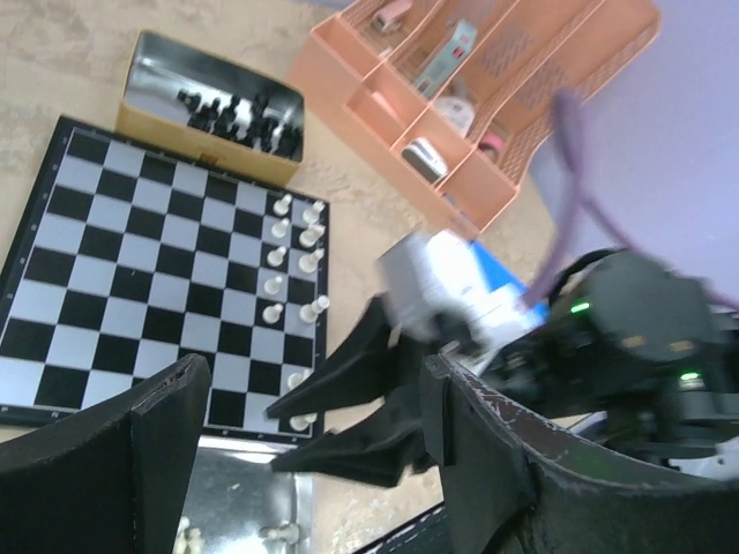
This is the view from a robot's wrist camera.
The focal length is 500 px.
I'm checking: point (12, 106) further than 600 mm from the camera?
No.
Please tell me whether point (107, 311) or point (90, 91) is farther from the camera. Answer in a sentence.
Between point (107, 311) and point (90, 91), the greater distance from the camera belongs to point (90, 91).
Tell me the distance between the camera and point (452, 431). Answer in a sentence.
Looking through the camera, point (452, 431) is about 122 mm away.
Looking at this photo, what's the depth of point (680, 350)? Answer in a sentence.
As far as I can tell, point (680, 350) is 222 mm from the camera.
